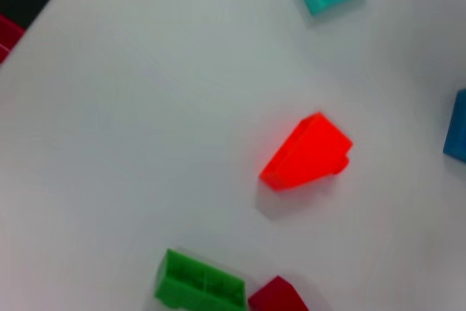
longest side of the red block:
1.2in.
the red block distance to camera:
7.6in.
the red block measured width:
0.9in.
